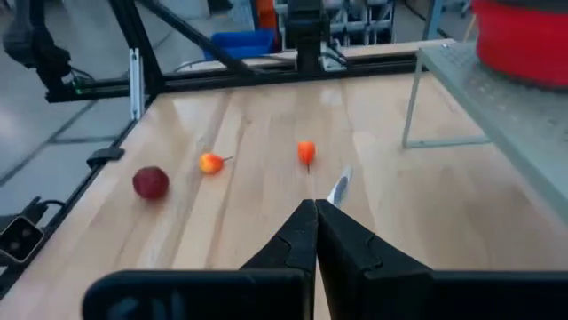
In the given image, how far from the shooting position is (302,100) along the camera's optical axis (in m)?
0.590

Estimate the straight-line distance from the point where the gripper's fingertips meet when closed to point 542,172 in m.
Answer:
0.167

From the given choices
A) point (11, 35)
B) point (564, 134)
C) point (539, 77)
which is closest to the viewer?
point (564, 134)

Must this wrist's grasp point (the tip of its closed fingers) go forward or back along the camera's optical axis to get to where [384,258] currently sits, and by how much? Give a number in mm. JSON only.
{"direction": "back", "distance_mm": 48}

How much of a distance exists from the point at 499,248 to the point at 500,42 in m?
0.209

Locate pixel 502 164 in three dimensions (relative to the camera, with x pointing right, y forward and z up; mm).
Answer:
(305, 397, -4)

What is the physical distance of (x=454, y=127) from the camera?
1.545 feet

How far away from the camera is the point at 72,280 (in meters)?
0.324

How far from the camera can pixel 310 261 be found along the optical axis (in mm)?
61

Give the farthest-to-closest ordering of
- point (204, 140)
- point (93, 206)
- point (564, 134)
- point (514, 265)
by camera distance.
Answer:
point (204, 140), point (93, 206), point (514, 265), point (564, 134)

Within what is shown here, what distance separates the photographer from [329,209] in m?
0.093

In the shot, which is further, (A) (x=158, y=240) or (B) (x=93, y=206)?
(B) (x=93, y=206)

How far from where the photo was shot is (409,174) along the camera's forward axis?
0.398 meters

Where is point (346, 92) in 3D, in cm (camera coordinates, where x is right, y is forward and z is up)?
(12.8, 59.8, 14.5)

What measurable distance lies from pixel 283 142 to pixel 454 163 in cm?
26.0

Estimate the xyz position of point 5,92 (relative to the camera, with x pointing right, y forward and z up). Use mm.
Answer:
(-2817, 2851, 688)

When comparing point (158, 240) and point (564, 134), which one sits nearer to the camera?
point (564, 134)

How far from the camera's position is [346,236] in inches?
2.85

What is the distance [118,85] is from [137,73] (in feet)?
0.425

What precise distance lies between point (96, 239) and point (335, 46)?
0.643 meters

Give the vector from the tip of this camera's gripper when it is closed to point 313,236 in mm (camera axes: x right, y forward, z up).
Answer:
(-3, -36, -1)

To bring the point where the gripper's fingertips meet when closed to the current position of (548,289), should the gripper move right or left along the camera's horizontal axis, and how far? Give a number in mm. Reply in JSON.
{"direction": "right", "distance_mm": 21}

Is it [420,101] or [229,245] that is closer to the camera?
[229,245]

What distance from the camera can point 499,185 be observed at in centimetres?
36.9

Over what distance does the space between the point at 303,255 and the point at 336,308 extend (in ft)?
0.079

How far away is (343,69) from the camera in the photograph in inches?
25.23

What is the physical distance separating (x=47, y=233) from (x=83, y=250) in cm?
6.7
